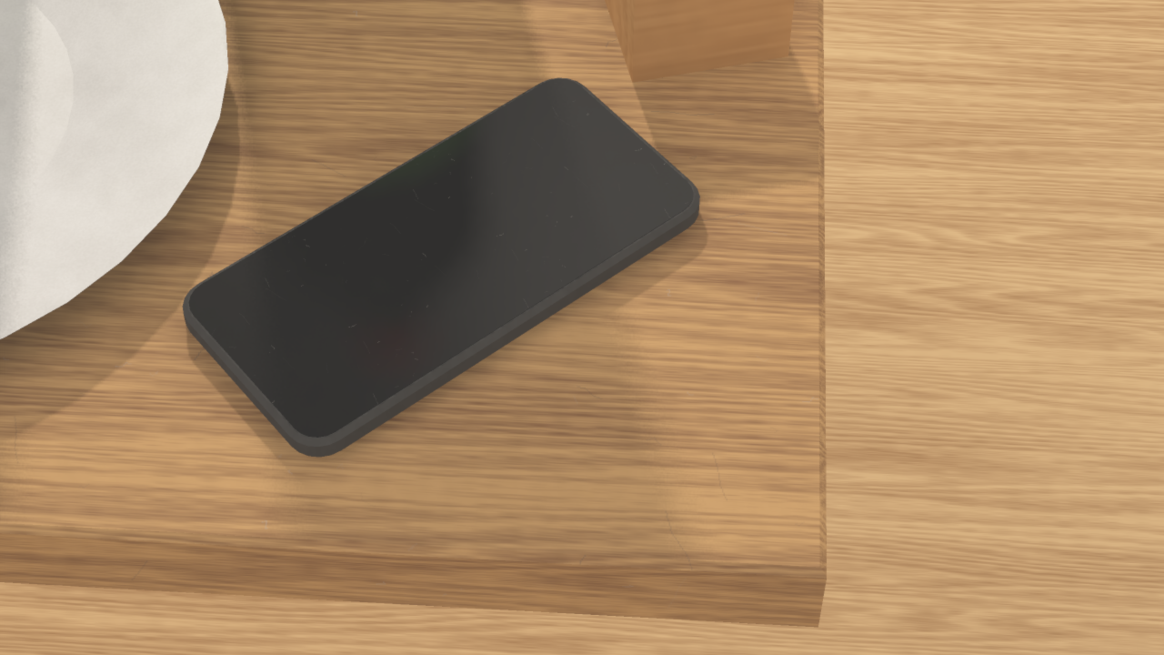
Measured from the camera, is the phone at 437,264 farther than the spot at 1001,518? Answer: Nope
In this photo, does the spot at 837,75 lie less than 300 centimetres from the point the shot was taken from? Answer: Yep
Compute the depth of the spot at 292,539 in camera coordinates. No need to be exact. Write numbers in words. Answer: Fifty-eight centimetres
